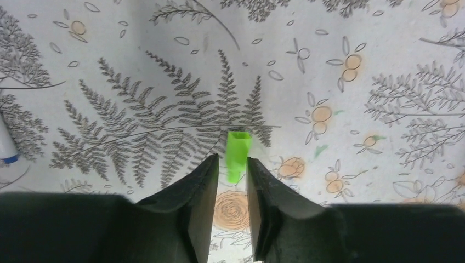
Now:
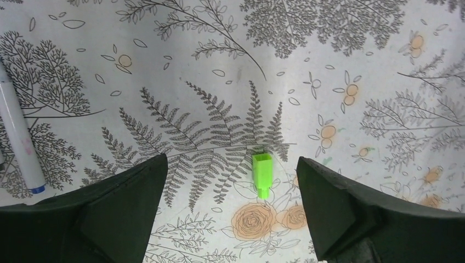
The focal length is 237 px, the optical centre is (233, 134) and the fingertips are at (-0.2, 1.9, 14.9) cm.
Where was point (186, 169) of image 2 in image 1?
[155, 149]
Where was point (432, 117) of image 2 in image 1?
out of view
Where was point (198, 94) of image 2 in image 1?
[160, 66]
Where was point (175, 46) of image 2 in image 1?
[130, 9]
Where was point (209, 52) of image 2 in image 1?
[168, 16]
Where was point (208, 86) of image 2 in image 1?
[171, 56]
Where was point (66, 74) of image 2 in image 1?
[21, 42]
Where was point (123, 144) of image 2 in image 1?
[87, 119]
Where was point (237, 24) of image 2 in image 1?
out of view
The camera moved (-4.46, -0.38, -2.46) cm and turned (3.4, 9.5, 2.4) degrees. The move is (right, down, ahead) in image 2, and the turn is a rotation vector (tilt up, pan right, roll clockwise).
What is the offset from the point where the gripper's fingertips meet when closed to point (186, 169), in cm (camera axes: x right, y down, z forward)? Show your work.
In image 1: (155, 149)
Lens distortion: small
Corrected for the turn = (155, 149) rotated by (-3.4, -9.5, -2.4) degrees = (109, 169)
Parallax in x = 109 - 186 = -77 px
Pixels from centre = 109 - 233 = -124 px
Depth = (focal length * move right - pixels from centre * move ahead) / parallax = (237 * (-4.46) - (-124) * (-2.46)) / (-77) = (-1057.02 - 305.04) / (-77) = -1362.06 / (-77) = 17.7 cm
Right of the camera = (x - centre x) * depth / focal length = (186 - 233) * 17.7 / 237 = -3.5 cm
Down from the camera = (y - centre y) * depth / focal length = (169 - 134) * 17.7 / 237 = 2.6 cm
Offset = (right, down, depth) - fingertips = (-3.5, 2.6, 17.7) - (-0.2, 1.9, 14.9) = (-3.3, 0.7, 2.8) cm
Between the fingers? no
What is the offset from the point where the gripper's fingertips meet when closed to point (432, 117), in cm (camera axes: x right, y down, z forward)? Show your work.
In image 1: out of view, so can't triangulate
Depth by eye ~ 20.5 cm
Right of the camera ~ 17.5 cm
Down from the camera ~ -1.5 cm
Offset = (right, down, depth) - fingertips = (17.5, -1.5, 20.5) - (-0.2, 1.9, 14.9) = (17.7, -3.4, 5.6) cm
Between the fingers? no
